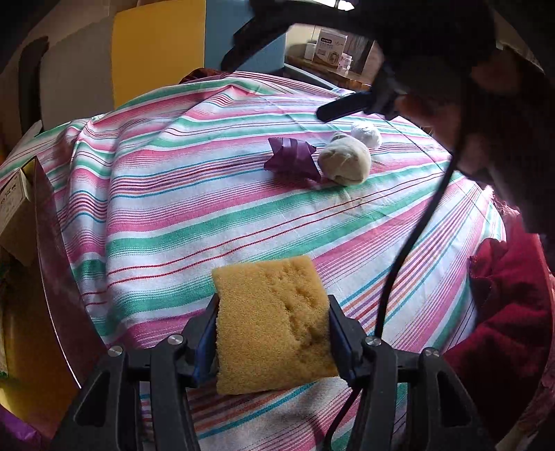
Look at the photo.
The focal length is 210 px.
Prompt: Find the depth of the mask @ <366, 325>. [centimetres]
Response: mask not visible

Prompt: Find the distance between the yellow sponge and the camera. [centimetres]
Response: approximately 9.3 cm

Prompt: Where in the image do you see any wad, and how far from the camera (in centimetres)?
Response: <366, 135>, 26.8 cm

Prompt: distance from camera to the spot at <372, 274> (centimetres)?
Response: approximately 15.7 cm

Prompt: Where in the image do you see a striped cloth, and how far from the camera (in centimetres)?
Response: <173, 194>, 16.7 cm

Prompt: Camera-to-packet @ <291, 158> range (centimetres)?
Response: approximately 19.2 cm

Prompt: Is the spot at <321, 222> less than 12 cm from the camera?
Response: no

